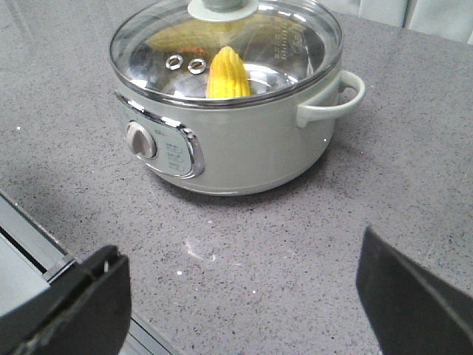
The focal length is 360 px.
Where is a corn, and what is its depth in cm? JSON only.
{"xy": [227, 81], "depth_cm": 40.4}
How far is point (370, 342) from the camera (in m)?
0.296
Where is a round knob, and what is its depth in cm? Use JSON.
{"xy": [140, 142], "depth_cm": 35.4}
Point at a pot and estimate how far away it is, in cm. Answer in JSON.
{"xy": [237, 143], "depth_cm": 32.8}
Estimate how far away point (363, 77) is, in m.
0.558
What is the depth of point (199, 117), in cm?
30.7
